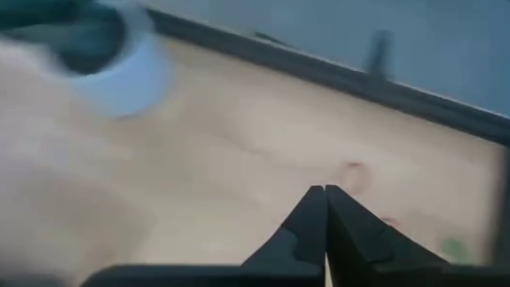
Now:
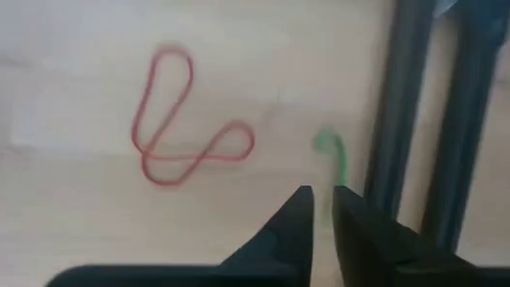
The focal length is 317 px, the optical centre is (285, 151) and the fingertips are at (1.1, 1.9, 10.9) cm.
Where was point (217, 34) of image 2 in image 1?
[384, 161]
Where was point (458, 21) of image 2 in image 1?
out of view
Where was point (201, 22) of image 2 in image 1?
[376, 152]
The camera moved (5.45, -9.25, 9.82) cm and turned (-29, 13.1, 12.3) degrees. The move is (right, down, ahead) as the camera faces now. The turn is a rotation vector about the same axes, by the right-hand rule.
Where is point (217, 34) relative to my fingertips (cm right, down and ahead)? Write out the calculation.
Same point in image 1: (384, 161)
Lens distortion: small
Corrected for the turn = (384, 161) rotated by (29, -13.1, -12.3) degrees = (297, -24)
Parallax in x = 297 − 217 = 80 px
Pixels from centre = 297 − 285 = 12 px
Depth = (focal length × move right − pixels from centre × move ahead) ÷ parallax = (317 × 5.45 − 12 × 9.82) ÷ 80 = (1727.65 − 117.84) ÷ 80 = 1609.81 ÷ 80 = 20.1 cm
Right of the camera = (x − centre x) × depth ÷ focal length = (217 − 285) × 20.1 ÷ 317 = -4.3 cm
Down from the camera = (y − centre y) × depth ÷ focal length = (34 − 151) × 20.1 ÷ 317 = -7.4 cm
Offset = (right, down, depth) − fingertips = (-4.3, -7.4, 20.1) − (1.1, 1.9, 10.9) = (-5.4, -9.3, 9.2) cm
Between the fingers? no
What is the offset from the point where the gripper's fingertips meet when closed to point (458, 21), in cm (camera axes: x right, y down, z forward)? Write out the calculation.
Same point in image 1: out of view, so can't triangulate
Depth ≈ 22.4 cm
Right of the camera ≈ 12.4 cm
Down from the camera ≈ -9.3 cm
Offset = (right, down, depth) − fingertips = (12.4, -9.3, 22.4) − (1.1, 1.9, 10.9) = (11.3, -11.2, 11.5) cm
Between the fingers? no
